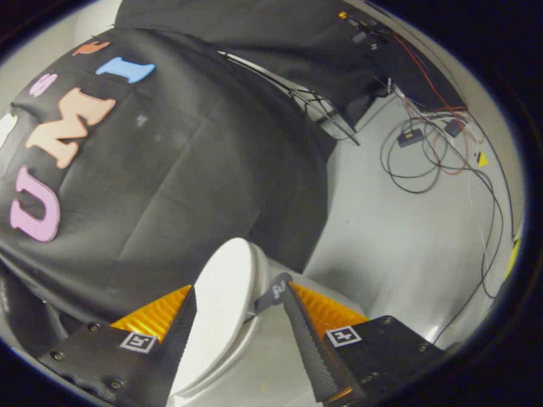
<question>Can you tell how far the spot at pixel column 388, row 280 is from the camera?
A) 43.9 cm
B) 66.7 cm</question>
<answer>A) 43.9 cm</answer>
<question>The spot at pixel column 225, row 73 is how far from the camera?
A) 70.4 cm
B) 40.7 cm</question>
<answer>A) 70.4 cm</answer>
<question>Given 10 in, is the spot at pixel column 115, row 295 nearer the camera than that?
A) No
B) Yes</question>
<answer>A) No</answer>
